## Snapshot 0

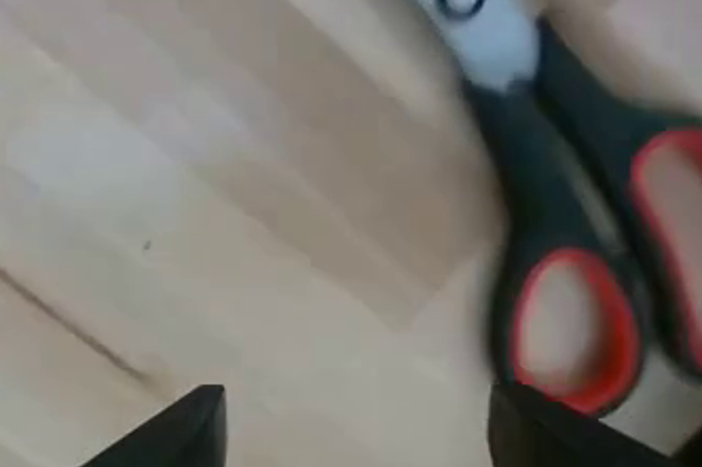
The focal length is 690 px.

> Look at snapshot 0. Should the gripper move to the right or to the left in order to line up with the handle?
right
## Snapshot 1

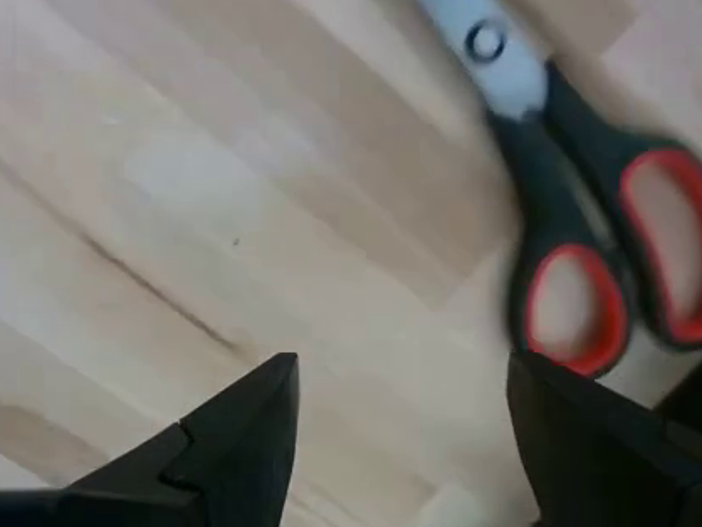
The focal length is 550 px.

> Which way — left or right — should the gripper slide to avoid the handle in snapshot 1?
left
